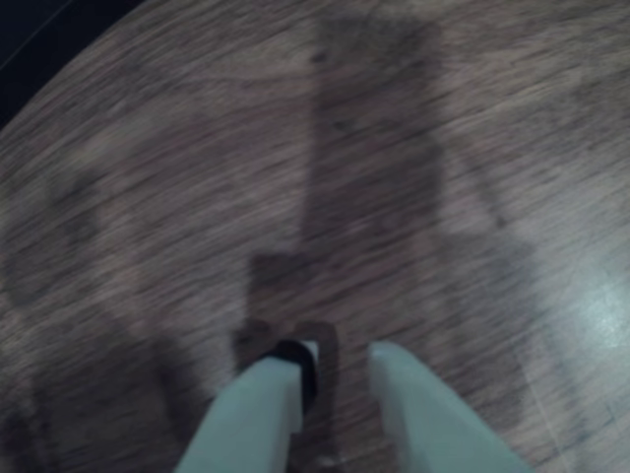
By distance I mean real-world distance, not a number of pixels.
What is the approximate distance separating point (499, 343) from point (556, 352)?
0.079 feet

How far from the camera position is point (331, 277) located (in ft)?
0.516

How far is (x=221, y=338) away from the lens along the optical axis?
6.23 inches

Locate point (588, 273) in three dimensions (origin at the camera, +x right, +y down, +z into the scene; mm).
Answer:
(106, 19, 141)

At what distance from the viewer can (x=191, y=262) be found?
16.7 cm

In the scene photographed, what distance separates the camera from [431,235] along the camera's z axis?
0.508 feet

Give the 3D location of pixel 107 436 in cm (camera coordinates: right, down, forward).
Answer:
(-8.3, 8.9, 15.6)

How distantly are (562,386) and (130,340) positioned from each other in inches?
6.58

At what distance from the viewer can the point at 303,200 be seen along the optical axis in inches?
6.50

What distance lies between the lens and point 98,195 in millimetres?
180

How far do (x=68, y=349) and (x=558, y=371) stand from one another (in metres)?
0.198

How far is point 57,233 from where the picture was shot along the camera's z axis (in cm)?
17.9

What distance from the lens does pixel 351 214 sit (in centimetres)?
16.1

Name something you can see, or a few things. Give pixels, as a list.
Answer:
- wood-grain table (413, 177)

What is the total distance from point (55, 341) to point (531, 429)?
19.7 cm
